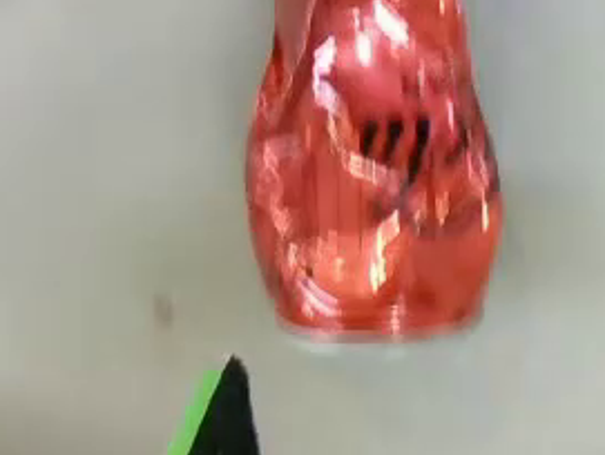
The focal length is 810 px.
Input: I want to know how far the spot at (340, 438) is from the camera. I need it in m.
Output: 0.230 m.
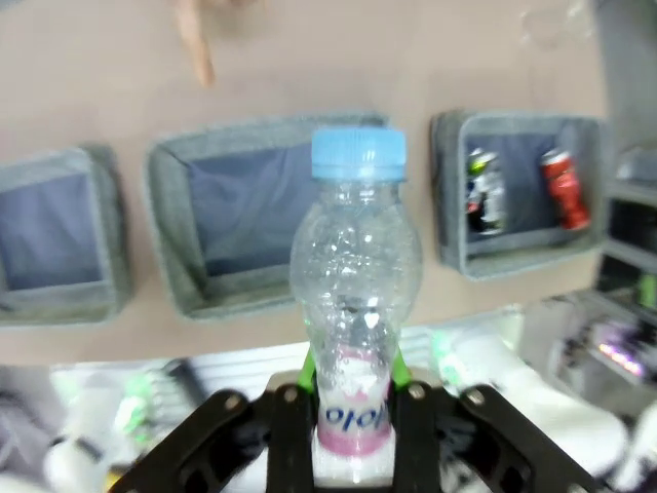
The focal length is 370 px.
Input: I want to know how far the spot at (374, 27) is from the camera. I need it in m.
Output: 0.440 m.
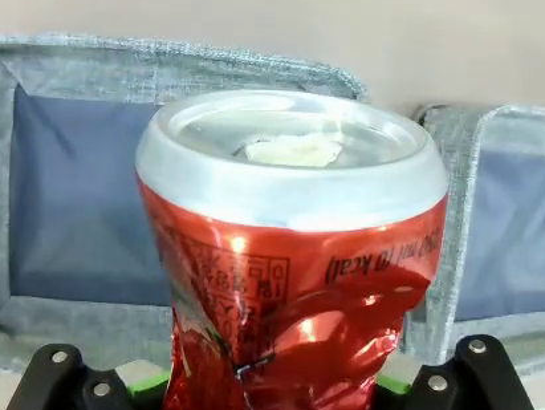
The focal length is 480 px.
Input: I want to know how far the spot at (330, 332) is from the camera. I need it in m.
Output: 0.086 m.
